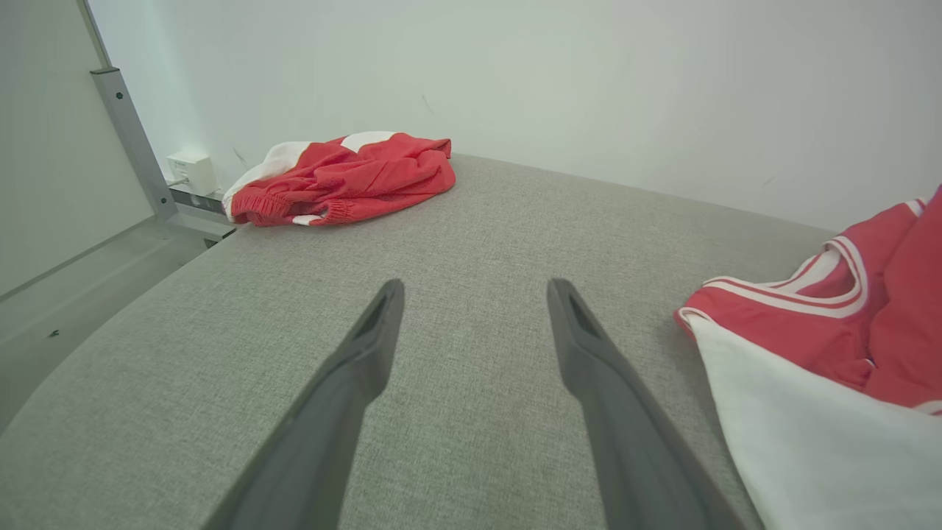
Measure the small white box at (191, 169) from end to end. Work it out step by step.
True size ≈ 10.2 cm
Edge pixels: (185, 151), (200, 195)
Apparent size = √((200 - 185)² + (195 - 151)²) = 46 px
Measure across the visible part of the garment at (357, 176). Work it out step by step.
True size ≈ 20.5 cm
Edge pixels: (225, 194), (450, 165)
Apparent size = √((450 - 225)² + (194 - 165)²) = 227 px
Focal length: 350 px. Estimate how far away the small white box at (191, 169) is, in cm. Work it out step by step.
Distance = focal length × true size / apparent size = 350 × 10.2 / 46 = 77.6 cm
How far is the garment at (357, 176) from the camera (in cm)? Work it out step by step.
Distance = focal length × true size / apparent size = 350 × 20.5 / 227 = 31.6 cm
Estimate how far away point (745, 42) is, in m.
0.456
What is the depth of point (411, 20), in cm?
54.7
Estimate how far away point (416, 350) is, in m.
0.209
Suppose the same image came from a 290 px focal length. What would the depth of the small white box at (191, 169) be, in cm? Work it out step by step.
Distance = focal length × true size / apparent size = 290 × 10.2 / 46 = 64.3 cm
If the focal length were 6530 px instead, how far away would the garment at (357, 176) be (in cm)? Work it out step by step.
Distance = focal length × true size / apparent size = 6530 × 20.5 / 227 = 589.7 cm
